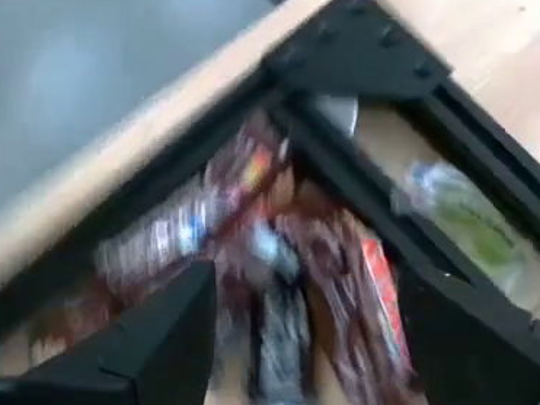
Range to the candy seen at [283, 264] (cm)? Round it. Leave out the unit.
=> 18
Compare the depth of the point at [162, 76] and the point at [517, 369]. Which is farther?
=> point at [162, 76]
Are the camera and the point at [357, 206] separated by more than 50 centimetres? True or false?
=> False.
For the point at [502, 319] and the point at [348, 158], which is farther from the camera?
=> point at [348, 158]
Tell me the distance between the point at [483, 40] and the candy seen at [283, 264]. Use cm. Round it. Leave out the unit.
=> 15
